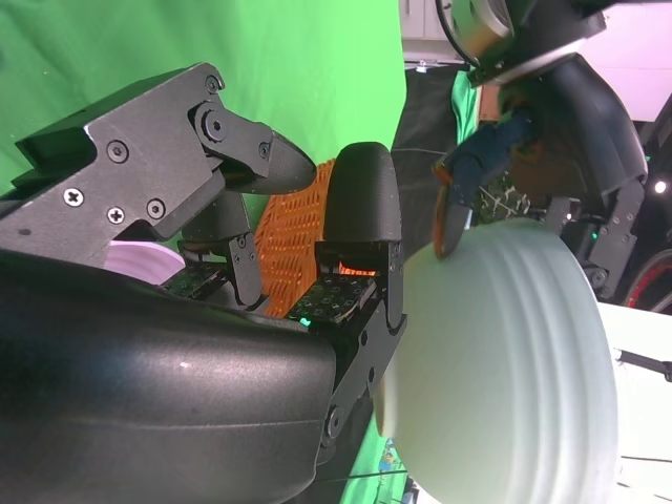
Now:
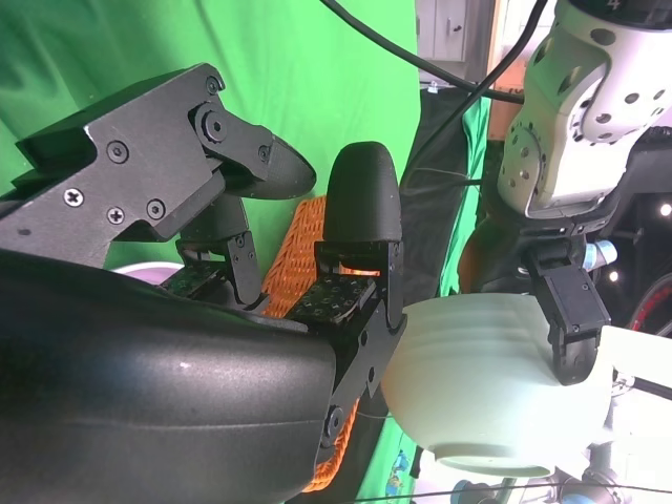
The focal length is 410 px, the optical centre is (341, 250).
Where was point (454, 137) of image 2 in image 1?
[443, 116]
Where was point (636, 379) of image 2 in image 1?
[624, 352]
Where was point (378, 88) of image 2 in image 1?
[359, 66]
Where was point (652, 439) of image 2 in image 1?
[643, 412]
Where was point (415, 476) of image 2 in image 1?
hidden
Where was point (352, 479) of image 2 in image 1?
[345, 457]
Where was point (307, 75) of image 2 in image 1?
[280, 52]
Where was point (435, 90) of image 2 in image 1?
[423, 70]
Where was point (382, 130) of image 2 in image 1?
[365, 109]
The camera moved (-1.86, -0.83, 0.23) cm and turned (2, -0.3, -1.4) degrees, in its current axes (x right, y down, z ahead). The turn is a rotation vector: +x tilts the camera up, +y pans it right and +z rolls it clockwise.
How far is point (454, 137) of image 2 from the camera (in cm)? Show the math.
In image 1: (443, 116)
Lens distortion: small
Corrected for the turn = (443, 116) rotated by (-2, 0.3, 1.4) degrees = (447, 134)
Shift in x = 447 − 454 = -7 px, too small to triangulate
Estimated depth ≈ 117.8 cm
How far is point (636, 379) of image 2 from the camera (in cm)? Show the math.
In image 1: (624, 352)
Lens distortion: small
Corrected for the turn = (624, 352) rotated by (-2, 0.3, 1.4) degrees = (627, 375)
Shift in x = 627 − 636 = -9 px, too small to triangulate
Estimated depth ≈ 80.2 cm
